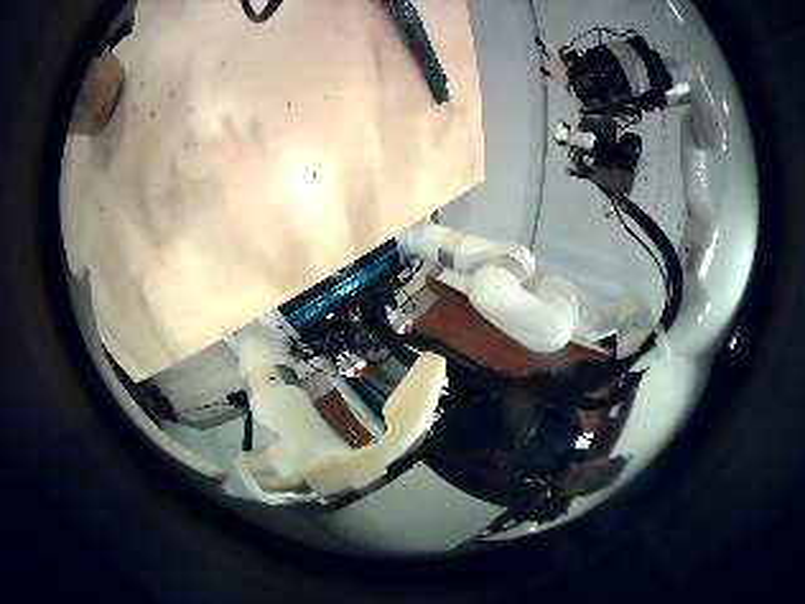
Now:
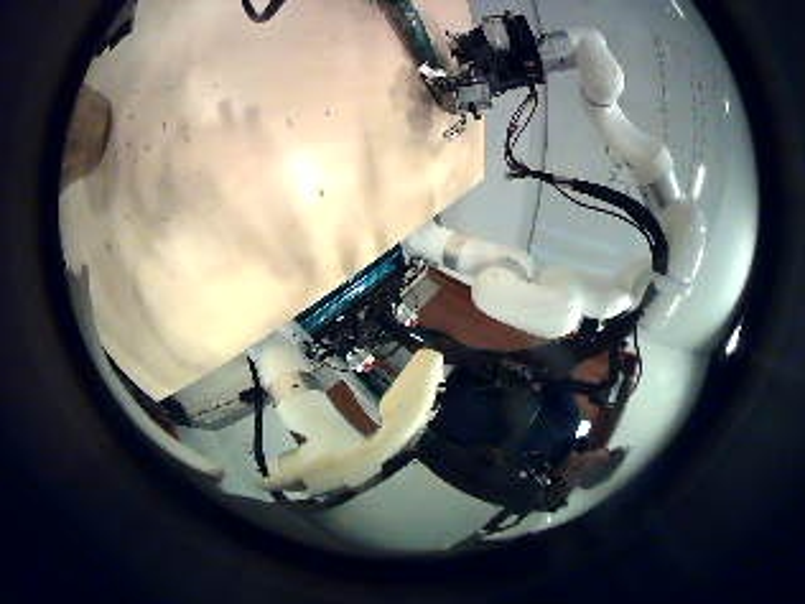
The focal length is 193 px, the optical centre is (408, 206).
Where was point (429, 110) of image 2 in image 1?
[427, 104]
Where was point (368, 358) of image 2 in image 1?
[358, 363]
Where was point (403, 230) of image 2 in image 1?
[398, 225]
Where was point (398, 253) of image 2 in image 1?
[393, 251]
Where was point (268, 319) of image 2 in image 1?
[251, 306]
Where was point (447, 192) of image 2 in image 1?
[444, 190]
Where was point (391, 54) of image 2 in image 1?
[389, 49]
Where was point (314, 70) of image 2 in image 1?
[315, 58]
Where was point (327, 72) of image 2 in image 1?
[327, 61]
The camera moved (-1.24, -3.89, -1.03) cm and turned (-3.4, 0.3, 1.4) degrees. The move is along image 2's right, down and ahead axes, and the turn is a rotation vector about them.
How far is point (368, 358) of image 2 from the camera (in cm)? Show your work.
Same point in image 1: (358, 363)
Lens distortion: too large to triangulate
Depth: about 53.0 cm
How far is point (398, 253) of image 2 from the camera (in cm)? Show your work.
Same point in image 1: (393, 251)
Lens distortion: small
Without the rotation = (393, 251) rotated by (3.4, -0.3, -1.4) degrees = (393, 239)
Disparity in y = 239 - 253 = -14 px
Pixels from centre = 239 - 206 = 33 px
Depth = (focal length * move down - pixels from centre * move ahead) / disparity = (193 * (-3.89) - 33 * (-1.03)) / (-14) = (-750.77 - (-33.99)) / (-14) = -716.78 / (-14) = 51.2 cm
